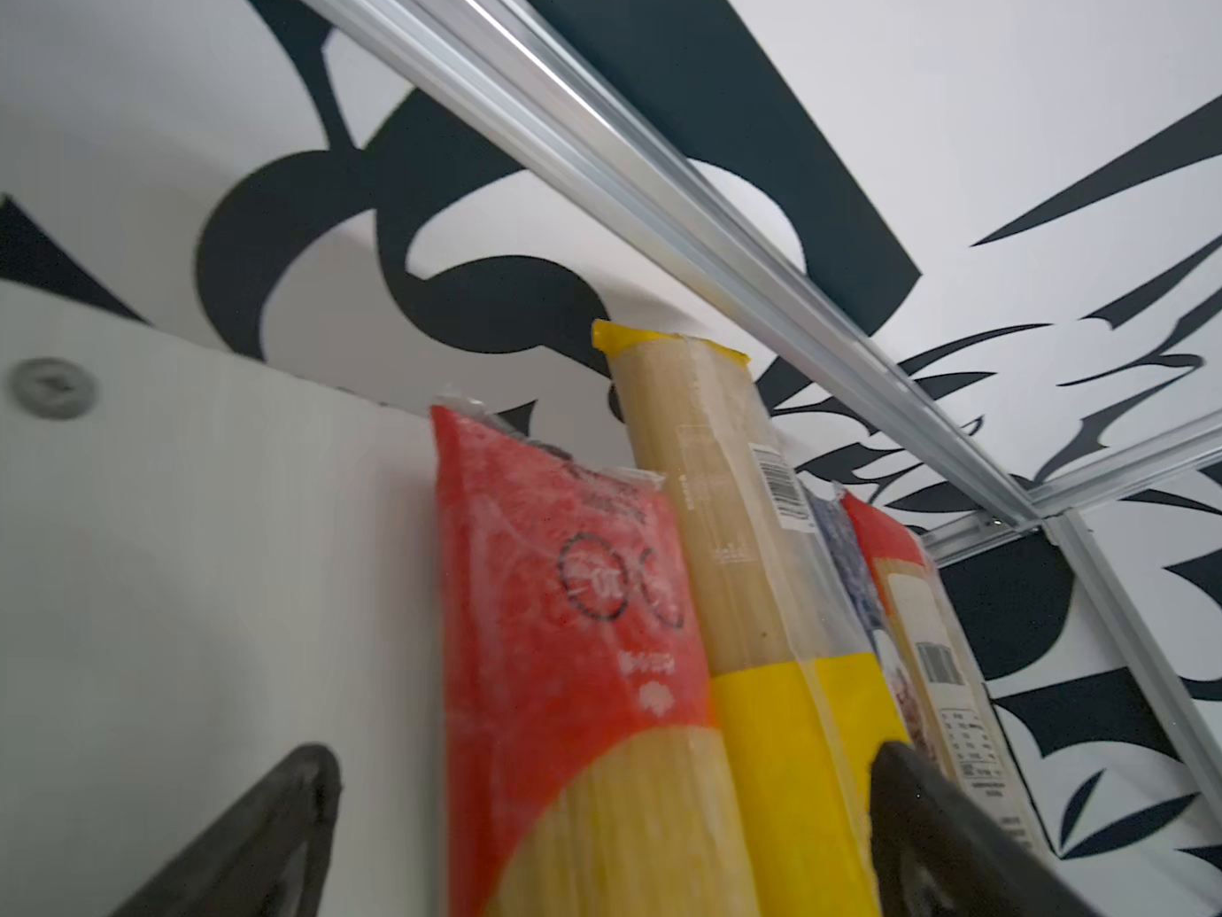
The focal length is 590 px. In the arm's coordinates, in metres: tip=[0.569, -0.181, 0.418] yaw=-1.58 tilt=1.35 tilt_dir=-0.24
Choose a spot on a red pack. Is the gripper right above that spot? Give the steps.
Red pack: pixel (553, 625)
Spot straight below the gripper: (485, 819)
Gap right in the picture ≈ 0.003 m
Gap up in the picture ≈ 0.032 m
Picture right, in the arm's axes = (cos(yaw), sin(yaw)) = (cos(-1.58), sin(-1.58)) = (-0.009, -1.000)
Picture up, in the arm's axes = (-sin(yaw), cos(yaw)) = (1.000, -0.009)
Move = gap right · picture right + gap up · picture up = 0.003 · (-0.009, -1.000) + 0.032 · (1.000, -0.009) = (0.032, -0.003) m
Goal = tip + move = (0.569, -0.181) + (0.032, -0.003) = (0.601, -0.184) m
Length of the move = √(0.032² + (-0.003)²) = 0.032 m
Lined up (within 0.02 m)? 0.032 ≥ 0.02, so no
